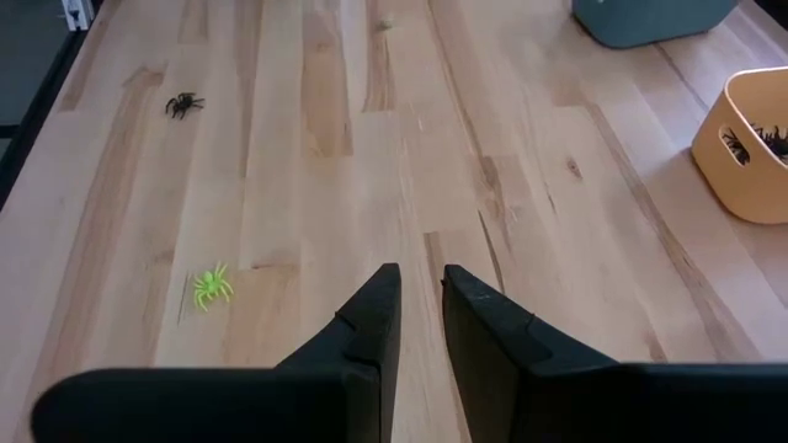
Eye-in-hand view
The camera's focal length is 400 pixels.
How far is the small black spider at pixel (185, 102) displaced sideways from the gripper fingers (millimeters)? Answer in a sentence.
With respect to the gripper tips, the lateral displacement of the small black spider at pixel (185, 102) is 199 millimeters to the left.
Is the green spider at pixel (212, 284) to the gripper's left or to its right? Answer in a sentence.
With the gripper as reference, the green spider at pixel (212, 284) sits to the left.
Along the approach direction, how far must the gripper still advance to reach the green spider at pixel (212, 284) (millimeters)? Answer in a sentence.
Projected onto the approach axis, the distance from the fingertips to the green spider at pixel (212, 284) comes to 140 millimeters.
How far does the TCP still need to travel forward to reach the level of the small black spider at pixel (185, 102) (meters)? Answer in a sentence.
The fingertips would draw level with the small black spider at pixel (185, 102) after a forward move of 0.28 meters.
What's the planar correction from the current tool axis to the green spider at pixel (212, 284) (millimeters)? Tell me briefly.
It's 131 millimeters to the left and 80 millimeters down.
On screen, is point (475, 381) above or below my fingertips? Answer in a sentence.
Point (475, 381) appears below the fingertips in the photo.
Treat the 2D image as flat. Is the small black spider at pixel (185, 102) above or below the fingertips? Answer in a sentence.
In the 2D image, the small black spider at pixel (185, 102) is above the fingertips.
